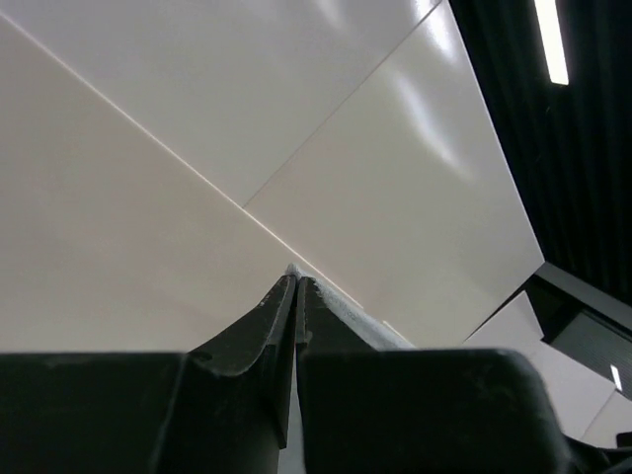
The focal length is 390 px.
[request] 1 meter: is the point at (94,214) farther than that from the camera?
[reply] No.
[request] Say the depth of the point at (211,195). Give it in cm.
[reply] Around 78.3 centimeters.
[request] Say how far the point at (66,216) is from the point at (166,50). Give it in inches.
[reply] Just about 13.2 inches.
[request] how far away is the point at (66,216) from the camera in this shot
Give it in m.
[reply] Roughly 0.674 meters.
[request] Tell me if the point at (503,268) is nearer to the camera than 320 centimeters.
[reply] Yes.
